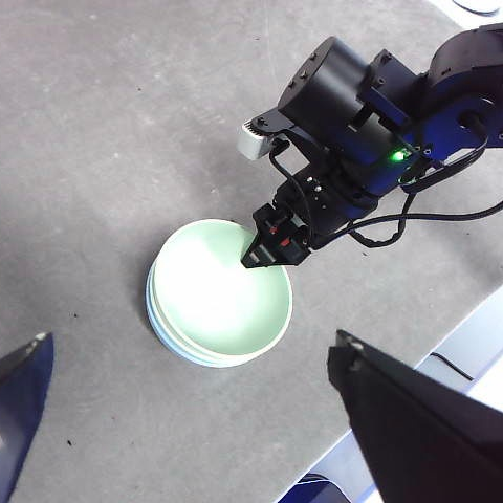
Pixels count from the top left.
[request] can u tell if the pale green bowl @ 228,309 is left or right of gripper
[reply] Right
[request] fingertips to the pale green bowl @ 228,309, forward component along the approach axis only?
[reply] 34.5 centimeters
